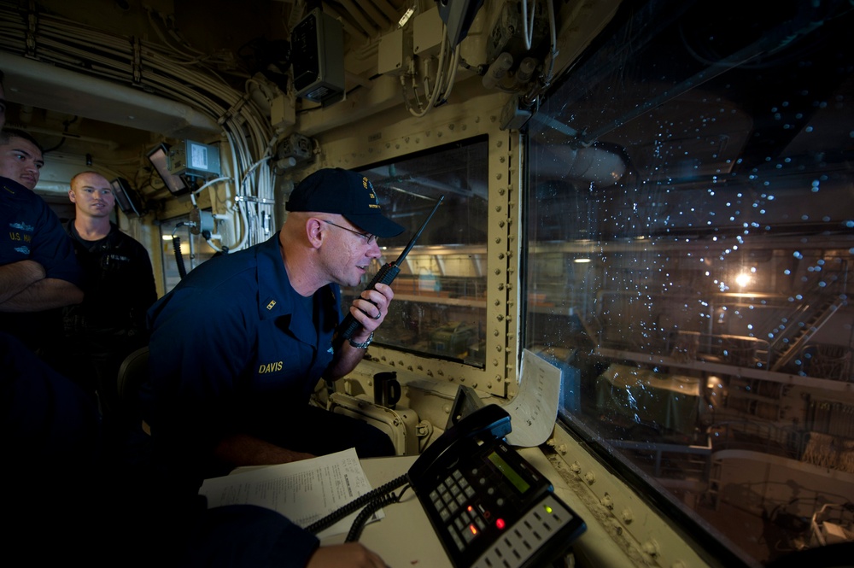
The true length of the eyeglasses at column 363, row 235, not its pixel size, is 13.1 cm.
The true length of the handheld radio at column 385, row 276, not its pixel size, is 40.1 cm.
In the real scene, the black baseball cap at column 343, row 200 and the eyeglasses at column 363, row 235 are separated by 8.5 cm, point to point.
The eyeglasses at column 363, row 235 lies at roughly 80.4 cm from the camera.
